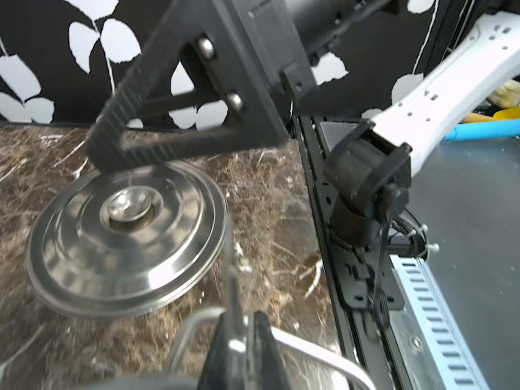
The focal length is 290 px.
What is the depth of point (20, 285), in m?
0.33
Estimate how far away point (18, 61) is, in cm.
59.6
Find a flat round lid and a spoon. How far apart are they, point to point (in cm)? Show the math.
Flat round lid: pixel (125, 249), depth ≈ 36.1 cm
Spoon: pixel (231, 263), depth ≈ 36.4 cm
Gap across the image ≈ 13.3 cm
Depth gap = 36.4 - 36.1 = 0.3 cm
Straight-line distance = sqrt(gap across the image^2 + depth gap^2) = sqrt(13.3^2 + 0.3^2) = 13.3 cm
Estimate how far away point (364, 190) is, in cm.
29.0
